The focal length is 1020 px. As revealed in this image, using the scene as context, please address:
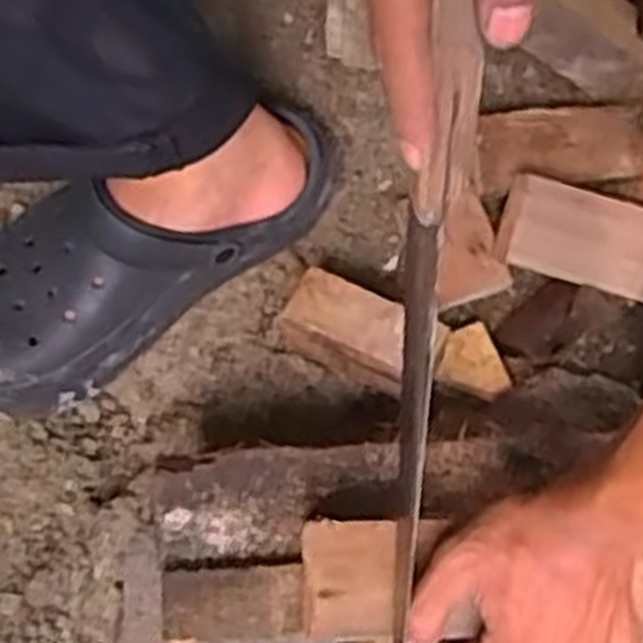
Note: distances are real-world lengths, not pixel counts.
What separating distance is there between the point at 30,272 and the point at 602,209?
0.362 metres

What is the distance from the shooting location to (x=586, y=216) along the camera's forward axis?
2.157 feet

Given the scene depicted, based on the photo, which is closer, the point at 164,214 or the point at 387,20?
the point at 387,20

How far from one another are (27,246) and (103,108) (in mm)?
123

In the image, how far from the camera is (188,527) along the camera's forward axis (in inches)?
21.22

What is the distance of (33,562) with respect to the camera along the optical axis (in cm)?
68.2

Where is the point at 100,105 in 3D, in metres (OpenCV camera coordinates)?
(-0.118, -0.114, 0.556)

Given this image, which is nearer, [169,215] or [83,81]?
[83,81]

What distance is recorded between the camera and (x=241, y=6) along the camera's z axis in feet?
2.465

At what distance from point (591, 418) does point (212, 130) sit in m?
0.306

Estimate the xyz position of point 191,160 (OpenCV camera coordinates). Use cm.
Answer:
(-7.3, -9.0, 58.3)

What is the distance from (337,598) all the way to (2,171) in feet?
1.032

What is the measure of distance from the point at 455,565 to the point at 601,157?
34.7cm

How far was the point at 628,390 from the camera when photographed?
67.9 centimetres

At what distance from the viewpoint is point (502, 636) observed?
46.5cm

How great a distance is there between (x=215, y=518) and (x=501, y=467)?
0.525 feet

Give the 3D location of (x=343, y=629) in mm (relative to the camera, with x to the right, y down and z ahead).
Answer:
(11, 150, 492)

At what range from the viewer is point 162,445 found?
2.235ft

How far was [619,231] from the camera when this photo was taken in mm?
660

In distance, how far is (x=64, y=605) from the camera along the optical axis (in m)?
0.674

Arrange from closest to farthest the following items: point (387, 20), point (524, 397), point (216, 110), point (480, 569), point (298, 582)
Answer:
point (387, 20)
point (480, 569)
point (298, 582)
point (216, 110)
point (524, 397)

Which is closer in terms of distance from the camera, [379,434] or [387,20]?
[387,20]

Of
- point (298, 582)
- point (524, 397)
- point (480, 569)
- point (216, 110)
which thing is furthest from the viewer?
point (524, 397)
